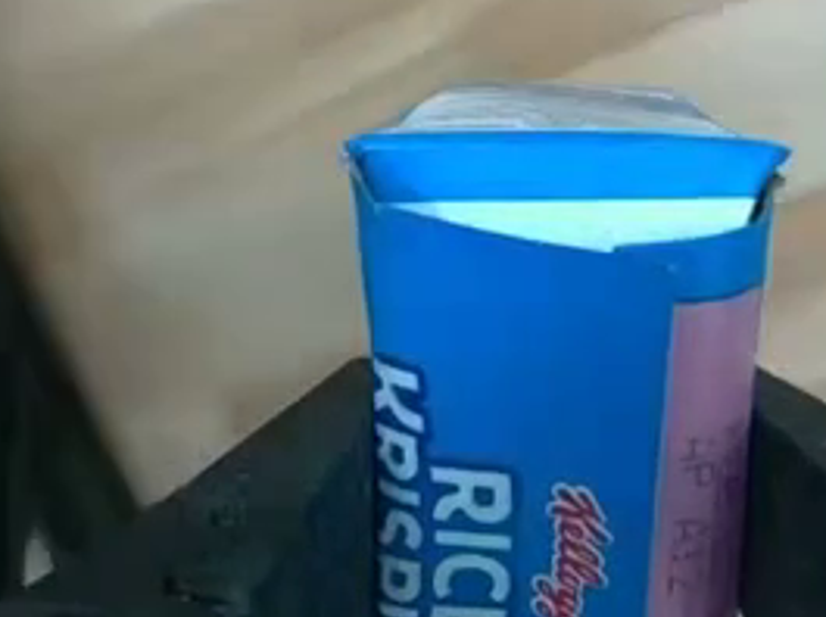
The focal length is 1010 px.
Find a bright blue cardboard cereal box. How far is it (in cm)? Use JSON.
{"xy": [562, 200], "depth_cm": 8.6}
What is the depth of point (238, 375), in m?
0.256
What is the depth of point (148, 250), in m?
0.249
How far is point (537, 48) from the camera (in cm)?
23.3
